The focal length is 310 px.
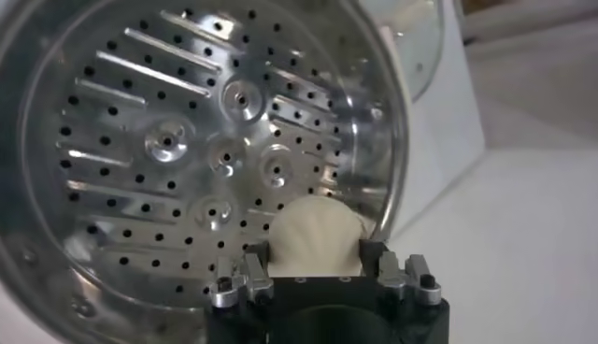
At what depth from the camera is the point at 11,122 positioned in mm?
190

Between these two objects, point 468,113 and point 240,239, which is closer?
point 240,239

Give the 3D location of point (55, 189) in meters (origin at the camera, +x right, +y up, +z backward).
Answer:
(-0.174, -0.008, -0.215)

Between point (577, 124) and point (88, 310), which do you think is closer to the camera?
point (88, 310)

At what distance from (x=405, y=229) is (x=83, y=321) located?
538 millimetres

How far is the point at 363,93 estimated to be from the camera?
0.30m

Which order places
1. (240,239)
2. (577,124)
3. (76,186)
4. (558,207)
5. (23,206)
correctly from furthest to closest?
(577,124), (558,207), (240,239), (76,186), (23,206)

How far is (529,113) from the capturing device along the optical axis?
0.75m

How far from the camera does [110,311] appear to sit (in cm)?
22.7

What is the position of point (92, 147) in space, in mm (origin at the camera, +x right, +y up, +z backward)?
(-154, 23, -226)

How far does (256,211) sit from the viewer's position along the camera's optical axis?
295mm

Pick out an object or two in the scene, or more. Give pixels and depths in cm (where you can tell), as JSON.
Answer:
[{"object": "perforated floor", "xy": [169, 141], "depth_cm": 25.2}, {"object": "baozi", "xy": [317, 238]}]

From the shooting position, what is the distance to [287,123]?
0.30 m

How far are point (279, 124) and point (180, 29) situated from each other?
0.11 meters

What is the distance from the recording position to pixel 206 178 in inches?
10.58

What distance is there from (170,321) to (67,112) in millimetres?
180

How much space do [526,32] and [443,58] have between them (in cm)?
81.1

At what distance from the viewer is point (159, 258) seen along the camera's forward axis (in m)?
0.26
